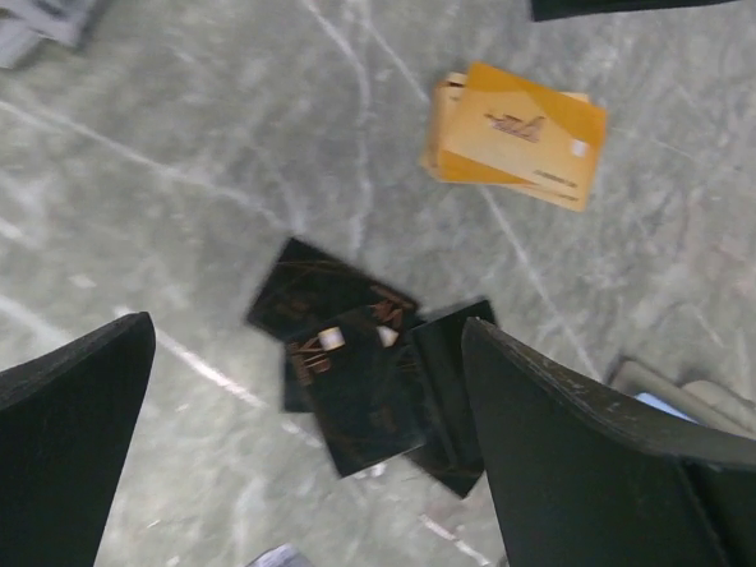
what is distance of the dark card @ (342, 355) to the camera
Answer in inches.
12.3 in
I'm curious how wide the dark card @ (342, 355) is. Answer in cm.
5.2 cm
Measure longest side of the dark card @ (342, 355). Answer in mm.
83 mm
